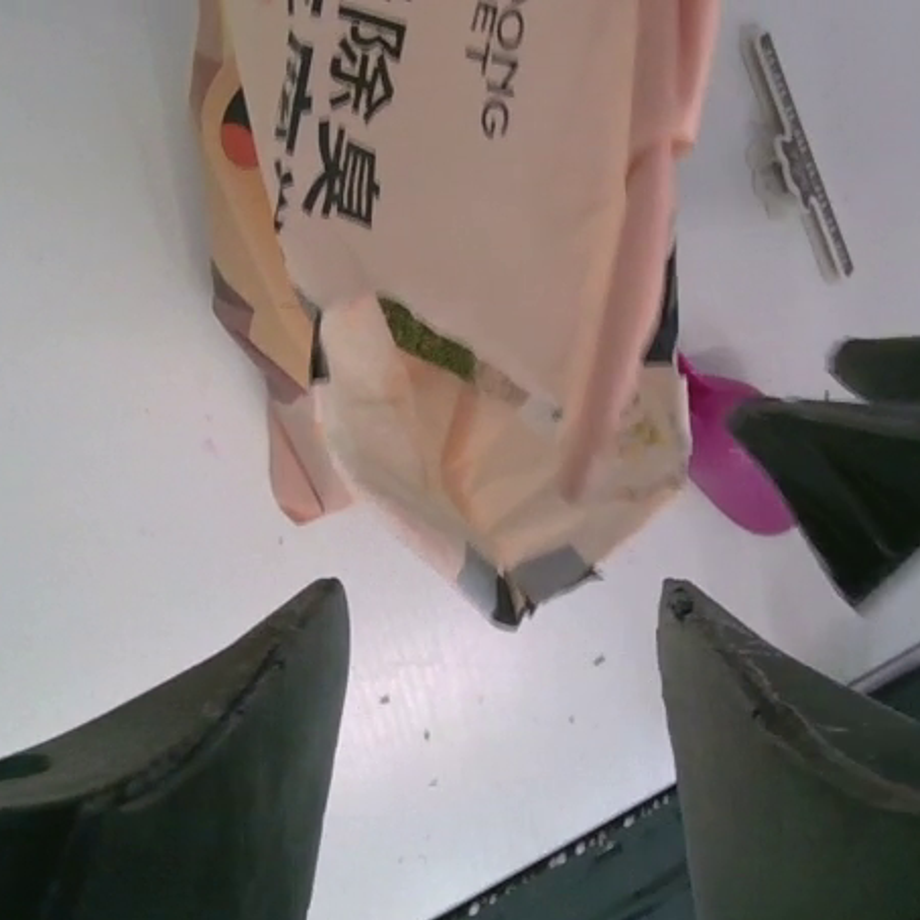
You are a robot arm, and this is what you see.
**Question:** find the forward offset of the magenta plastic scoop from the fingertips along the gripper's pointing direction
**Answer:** 22.5 cm

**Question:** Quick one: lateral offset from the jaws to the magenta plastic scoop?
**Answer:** 12.1 cm right

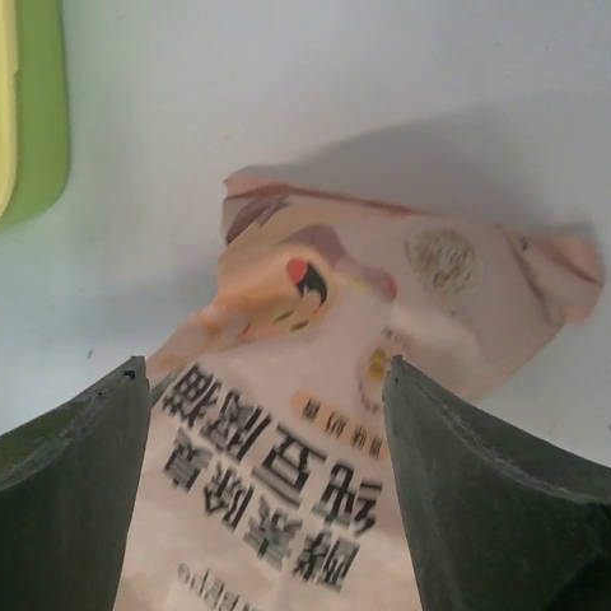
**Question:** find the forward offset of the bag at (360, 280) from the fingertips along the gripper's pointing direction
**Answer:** 8.1 cm

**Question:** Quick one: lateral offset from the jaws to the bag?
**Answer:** 4.1 cm right

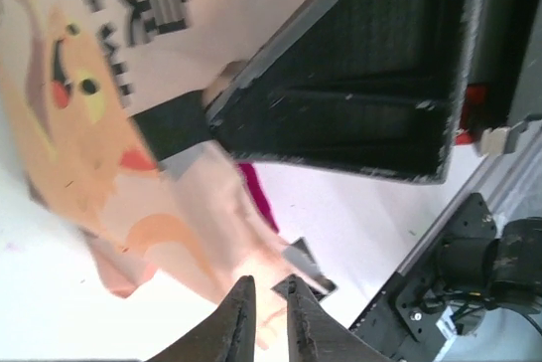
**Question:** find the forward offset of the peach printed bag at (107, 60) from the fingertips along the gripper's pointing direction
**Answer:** 5.5 cm

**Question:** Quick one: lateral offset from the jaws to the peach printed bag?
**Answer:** 5.5 cm left

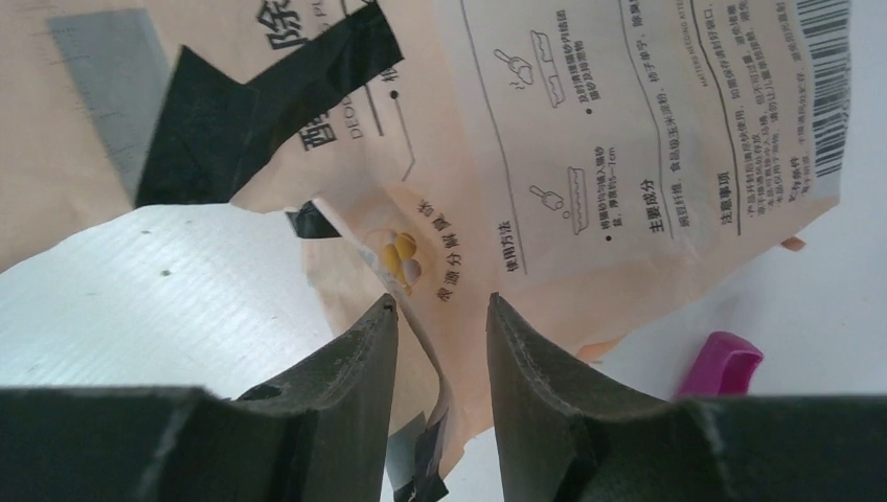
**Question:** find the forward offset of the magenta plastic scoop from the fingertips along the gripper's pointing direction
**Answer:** 2.1 cm

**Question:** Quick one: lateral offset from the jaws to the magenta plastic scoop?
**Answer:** 14.8 cm right

